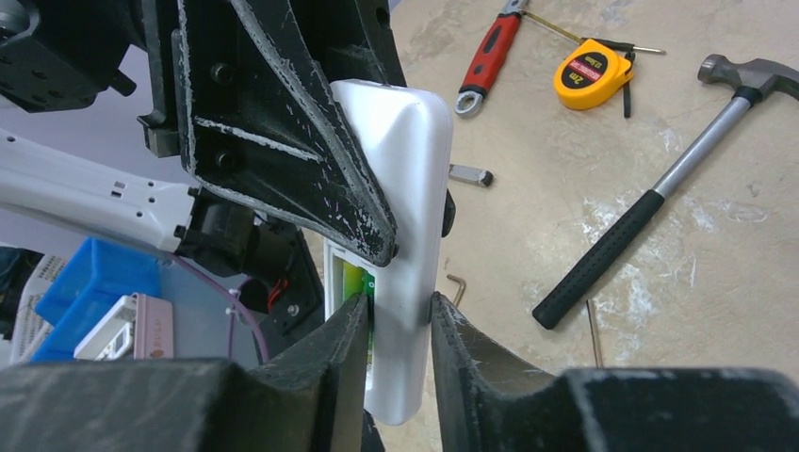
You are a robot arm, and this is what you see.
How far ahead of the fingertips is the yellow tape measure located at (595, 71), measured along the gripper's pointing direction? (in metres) About 0.264 metres along the axis.
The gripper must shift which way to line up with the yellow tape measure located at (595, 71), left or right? Going by the photo, right.
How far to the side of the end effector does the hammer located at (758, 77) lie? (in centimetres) Close to 24.5 centimetres to the right.
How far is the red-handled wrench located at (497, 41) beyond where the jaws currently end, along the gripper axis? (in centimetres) 37.9 centimetres in the pointing direction.
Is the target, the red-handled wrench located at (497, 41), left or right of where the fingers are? Right, no doubt.
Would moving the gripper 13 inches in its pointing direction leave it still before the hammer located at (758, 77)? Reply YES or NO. NO
